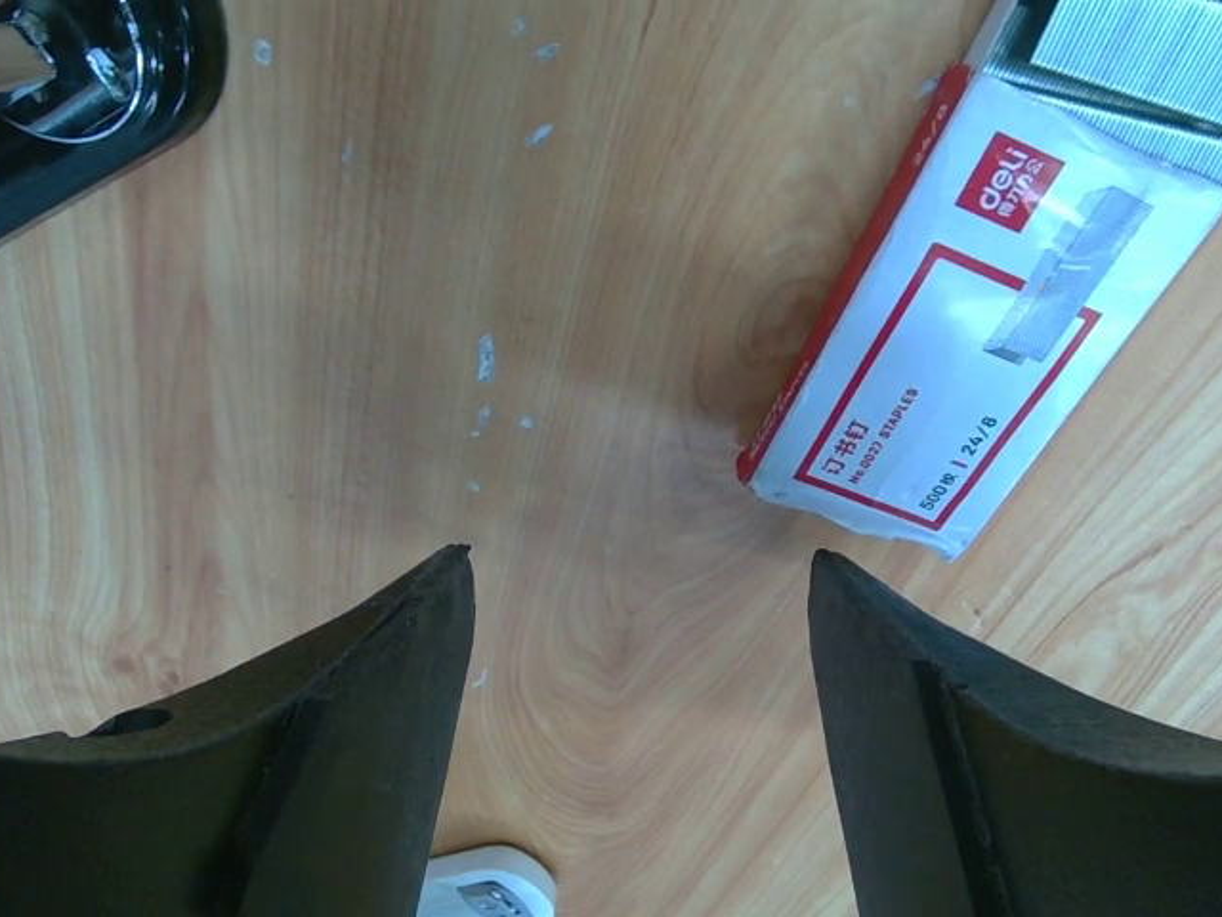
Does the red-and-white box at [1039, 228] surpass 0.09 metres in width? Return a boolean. false
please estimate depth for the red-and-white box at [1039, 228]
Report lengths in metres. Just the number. 0.109
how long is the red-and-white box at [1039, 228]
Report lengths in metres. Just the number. 0.066
